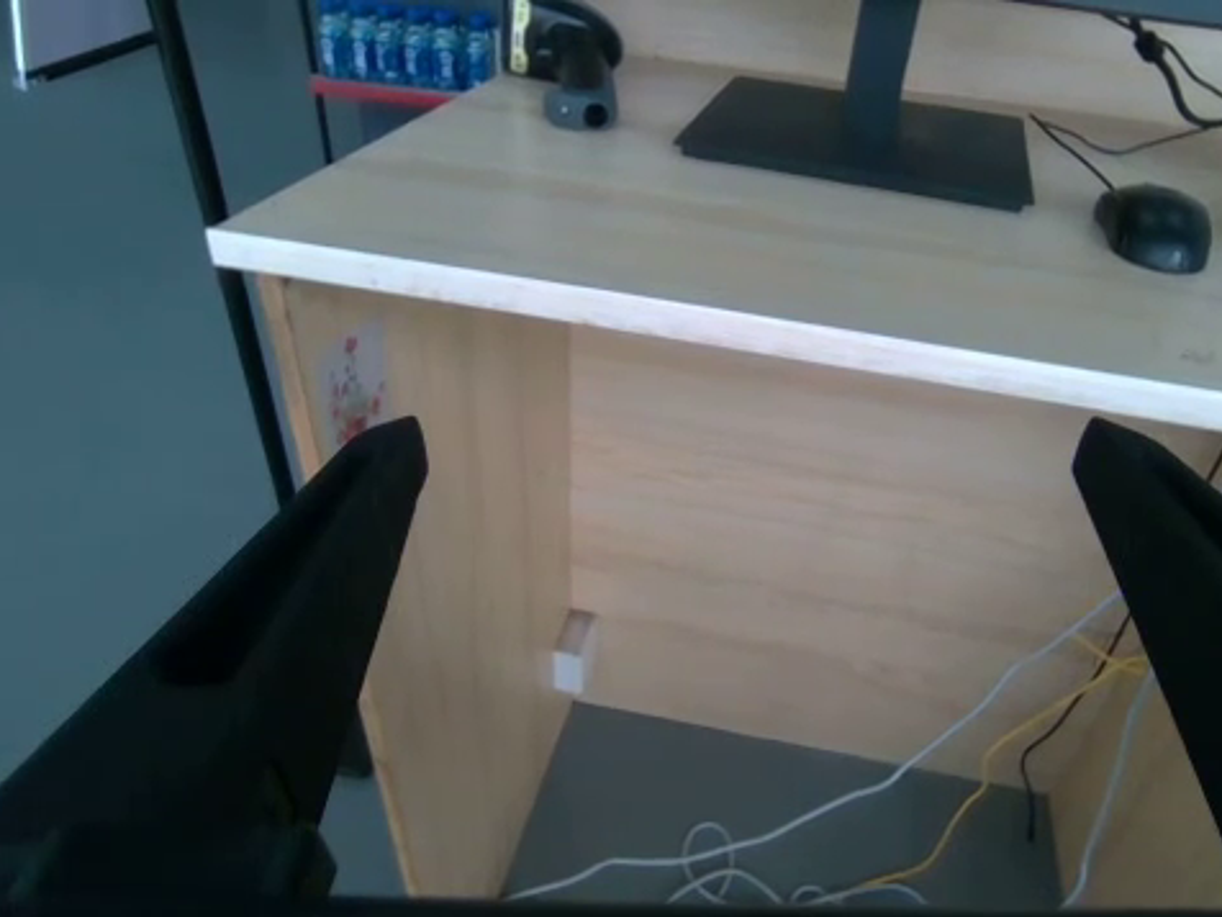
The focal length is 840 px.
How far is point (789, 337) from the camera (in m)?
0.367
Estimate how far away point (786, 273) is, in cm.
40.2
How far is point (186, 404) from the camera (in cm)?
179.6
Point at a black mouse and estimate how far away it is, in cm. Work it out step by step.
Pixel: (1148, 217)
Opposite edges: (1096, 216), (1209, 239)
Apparent size = √((1209 − 1096)² + (239 − 216)²) = 115 px
Physical size ≈ 6.0 cm
Depth = focal length × physical size / apparent size = 840 × 6.0 / 115 = 43.8 cm
